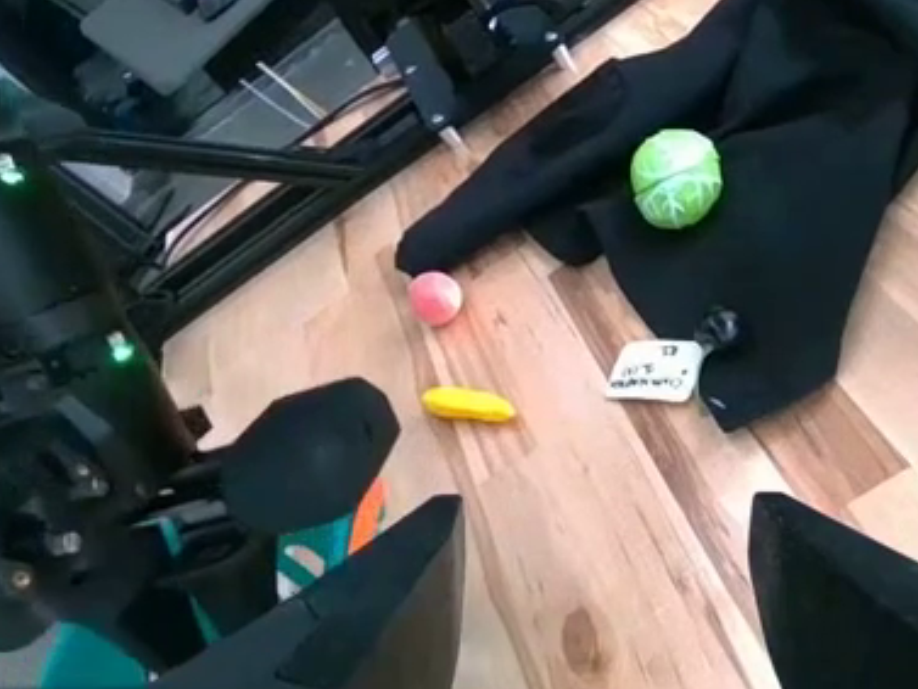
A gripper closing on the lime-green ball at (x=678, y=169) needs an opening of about 1.9 inches.
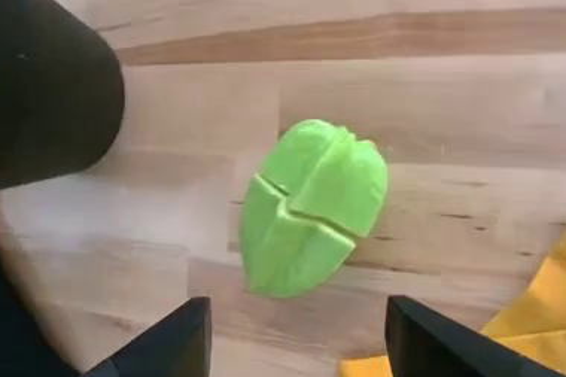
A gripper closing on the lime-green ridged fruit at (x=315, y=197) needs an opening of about 1.9 inches.
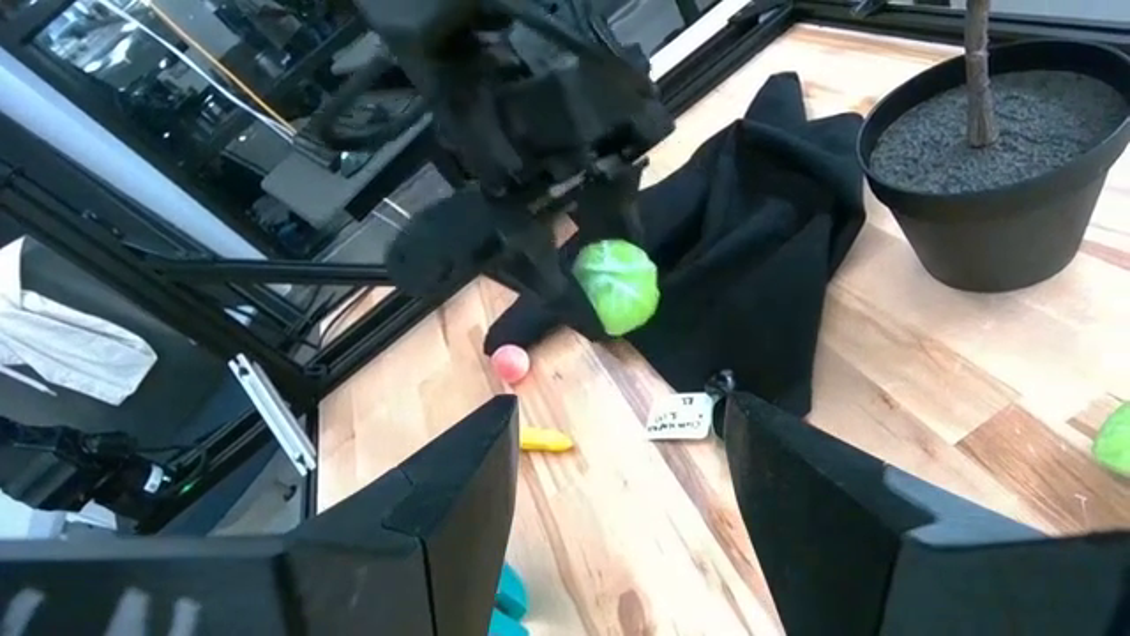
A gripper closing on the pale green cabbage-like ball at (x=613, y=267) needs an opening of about 1.5 inches.
